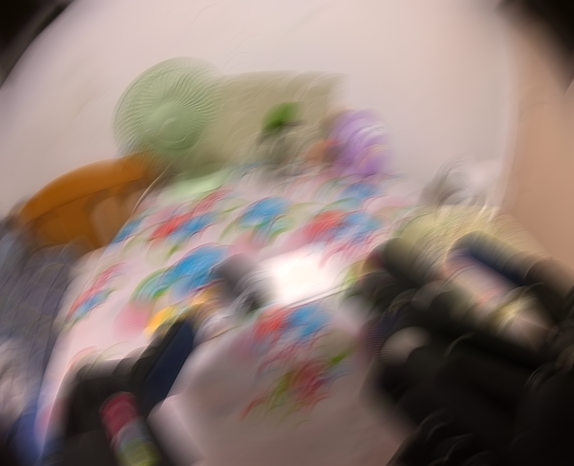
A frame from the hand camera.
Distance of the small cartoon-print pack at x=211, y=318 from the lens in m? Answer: 0.205 m
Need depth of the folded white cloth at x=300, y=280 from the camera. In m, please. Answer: 0.250 m
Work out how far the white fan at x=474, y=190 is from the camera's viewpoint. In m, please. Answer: 0.570 m
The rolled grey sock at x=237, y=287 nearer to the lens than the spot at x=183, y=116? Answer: Yes
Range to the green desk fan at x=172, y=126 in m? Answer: 0.336 m
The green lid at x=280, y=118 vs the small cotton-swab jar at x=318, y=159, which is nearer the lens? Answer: The green lid
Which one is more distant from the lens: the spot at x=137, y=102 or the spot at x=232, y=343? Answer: The spot at x=137, y=102
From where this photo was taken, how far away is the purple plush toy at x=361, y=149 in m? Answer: 0.527 m
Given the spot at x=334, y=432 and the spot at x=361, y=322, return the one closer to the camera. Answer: The spot at x=334, y=432
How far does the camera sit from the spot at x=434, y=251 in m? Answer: 0.173 m
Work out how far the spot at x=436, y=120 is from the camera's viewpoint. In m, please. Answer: 0.590 m
